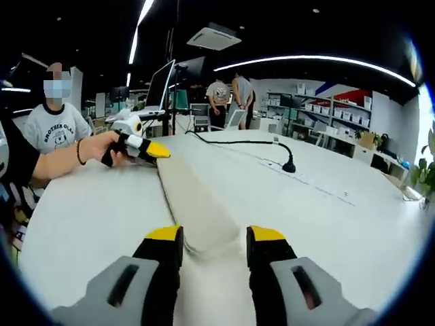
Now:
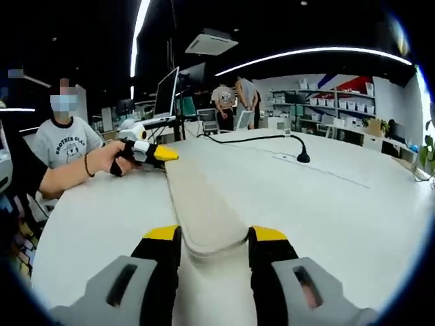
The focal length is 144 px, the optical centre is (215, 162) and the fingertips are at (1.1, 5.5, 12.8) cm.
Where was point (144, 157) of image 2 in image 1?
[137, 153]
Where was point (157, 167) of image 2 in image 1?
[148, 162]
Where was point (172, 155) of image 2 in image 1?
[165, 153]
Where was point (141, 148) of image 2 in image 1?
[135, 143]
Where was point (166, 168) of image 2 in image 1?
[158, 165]
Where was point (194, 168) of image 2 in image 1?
[184, 167]
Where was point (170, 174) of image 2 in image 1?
[163, 172]
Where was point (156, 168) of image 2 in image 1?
[148, 162]
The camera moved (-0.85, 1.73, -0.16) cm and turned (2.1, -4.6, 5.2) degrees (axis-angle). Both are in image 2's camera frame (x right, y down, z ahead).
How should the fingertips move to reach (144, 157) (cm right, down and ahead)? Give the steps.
In image 1: (137, 153)
Lens distortion: too large to triangulate
Depth ≈ 28.4 cm
Right of the camera ≈ -15.3 cm
Down from the camera ≈ -1.0 cm
Offset = (right, down, depth) - fingertips = (-15.3, -1.0, 28.4) - (1.1, 5.5, 12.8) = (-16.4, -6.5, 15.6) cm
If I closed now, would that point be between the fingertips? no
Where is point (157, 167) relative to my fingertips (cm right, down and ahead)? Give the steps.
In image 1: (148, 162)
Lens distortion: small
With the camera's turn undone = (148, 162) rotated by (-2.1, 4.6, -5.2) degrees = (162, 173)
Shift in y = 173 - 167 = 6 px, too small to triangulate
Depth ≈ 32.3 cm
Right of the camera ≈ -13.8 cm
Down from the camera ≈ 1.1 cm
Offset = (right, down, depth) - fingertips = (-13.8, 1.1, 32.3) - (1.1, 5.5, 12.8) = (-14.9, -4.4, 19.5) cm
If I closed now, would that point be between the fingertips? no
